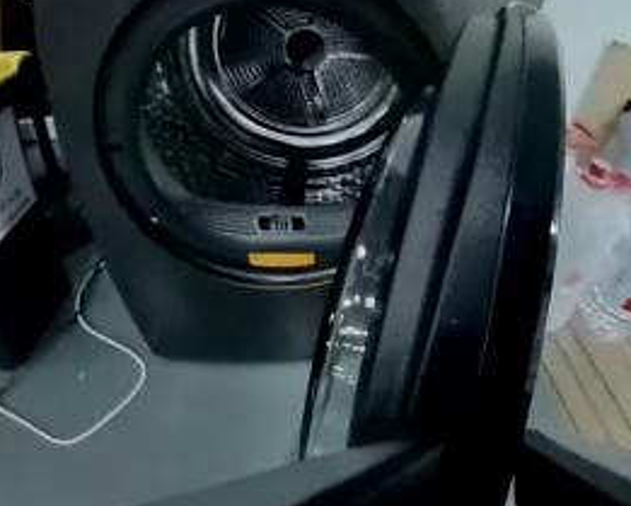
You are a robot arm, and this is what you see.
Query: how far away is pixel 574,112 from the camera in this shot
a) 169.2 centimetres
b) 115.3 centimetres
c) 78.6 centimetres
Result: b) 115.3 centimetres
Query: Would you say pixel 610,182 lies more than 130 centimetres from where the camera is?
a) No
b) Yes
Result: a) No
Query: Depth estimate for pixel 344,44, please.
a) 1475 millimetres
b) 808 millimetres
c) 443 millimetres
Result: b) 808 millimetres
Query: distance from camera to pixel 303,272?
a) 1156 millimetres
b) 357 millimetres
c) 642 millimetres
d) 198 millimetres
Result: c) 642 millimetres
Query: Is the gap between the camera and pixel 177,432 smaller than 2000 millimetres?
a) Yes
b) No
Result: a) Yes
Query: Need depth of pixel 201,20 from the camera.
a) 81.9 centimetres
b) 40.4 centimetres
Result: b) 40.4 centimetres
